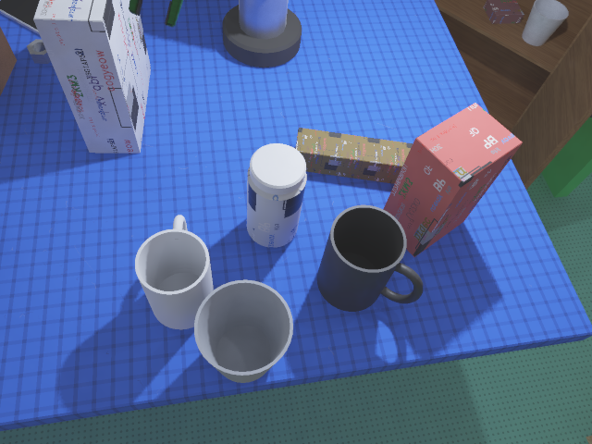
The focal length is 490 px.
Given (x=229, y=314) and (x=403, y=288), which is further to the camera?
(x=403, y=288)

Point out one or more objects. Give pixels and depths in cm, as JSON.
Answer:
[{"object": "nut", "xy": [38, 52], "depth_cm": 70.5}, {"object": "mug", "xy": [174, 272], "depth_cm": 56.0}, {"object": "box", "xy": [99, 68], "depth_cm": 52.7}]

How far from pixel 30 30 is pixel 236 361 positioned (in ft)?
1.970

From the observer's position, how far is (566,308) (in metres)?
0.592

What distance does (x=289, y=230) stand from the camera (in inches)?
22.36

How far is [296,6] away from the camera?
0.839 meters

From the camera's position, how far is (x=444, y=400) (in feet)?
4.544

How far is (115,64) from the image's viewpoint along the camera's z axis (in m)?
0.523

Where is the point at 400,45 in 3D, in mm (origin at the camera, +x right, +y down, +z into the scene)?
(172, -291, 812)

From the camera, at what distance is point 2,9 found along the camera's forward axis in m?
0.757

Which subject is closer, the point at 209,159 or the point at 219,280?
the point at 219,280

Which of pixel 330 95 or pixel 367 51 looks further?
pixel 367 51

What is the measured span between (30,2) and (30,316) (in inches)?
20.66

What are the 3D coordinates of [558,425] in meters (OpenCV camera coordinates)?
(0.735, 0.571, 1.378)

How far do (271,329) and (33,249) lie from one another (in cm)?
29.3

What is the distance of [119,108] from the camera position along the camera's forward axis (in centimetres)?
57.9

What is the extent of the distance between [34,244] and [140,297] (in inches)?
5.63

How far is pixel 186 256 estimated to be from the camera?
531 millimetres
